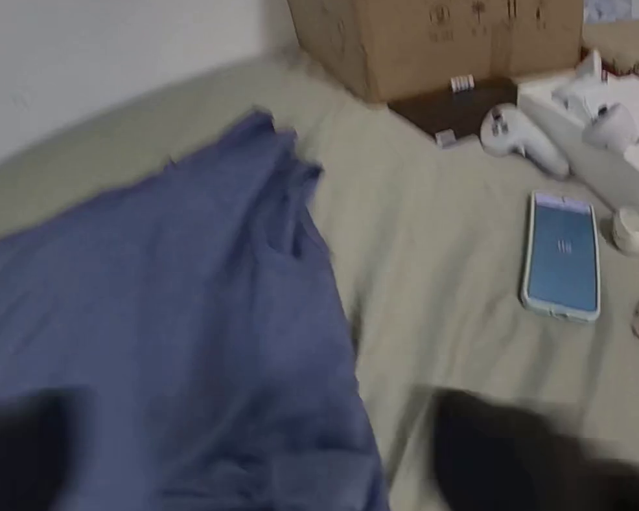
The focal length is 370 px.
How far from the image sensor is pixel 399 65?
556 millimetres

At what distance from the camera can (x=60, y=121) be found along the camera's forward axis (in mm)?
943

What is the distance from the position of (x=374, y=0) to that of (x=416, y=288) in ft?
1.44

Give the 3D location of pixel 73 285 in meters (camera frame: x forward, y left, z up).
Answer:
(0.388, 0.304, -0.043)

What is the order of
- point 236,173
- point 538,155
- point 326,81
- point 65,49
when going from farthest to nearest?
point 65,49 → point 326,81 → point 236,173 → point 538,155

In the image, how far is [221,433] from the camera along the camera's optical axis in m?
0.25

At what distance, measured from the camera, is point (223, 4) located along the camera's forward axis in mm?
882

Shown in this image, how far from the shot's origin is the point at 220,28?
3.045 ft

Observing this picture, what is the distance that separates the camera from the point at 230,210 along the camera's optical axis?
437mm

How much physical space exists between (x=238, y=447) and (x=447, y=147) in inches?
16.75

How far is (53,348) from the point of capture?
0.32 m

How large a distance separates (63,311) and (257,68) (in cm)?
78.6

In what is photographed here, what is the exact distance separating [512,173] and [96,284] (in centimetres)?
52.2

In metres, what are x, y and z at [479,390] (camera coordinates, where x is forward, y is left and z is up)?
(0.248, -0.120, -0.099)

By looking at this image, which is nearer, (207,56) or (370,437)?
(370,437)

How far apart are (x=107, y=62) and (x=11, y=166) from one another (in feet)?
1.48

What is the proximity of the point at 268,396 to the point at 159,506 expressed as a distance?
120 mm

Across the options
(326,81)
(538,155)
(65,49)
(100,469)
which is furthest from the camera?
(65,49)

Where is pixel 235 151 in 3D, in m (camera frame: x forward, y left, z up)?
(0.521, 0.122, 0.155)

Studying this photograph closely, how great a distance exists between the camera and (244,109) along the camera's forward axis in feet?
2.22

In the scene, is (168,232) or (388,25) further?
(388,25)

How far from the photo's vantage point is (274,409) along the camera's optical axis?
0.26 meters

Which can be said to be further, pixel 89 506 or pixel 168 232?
pixel 168 232
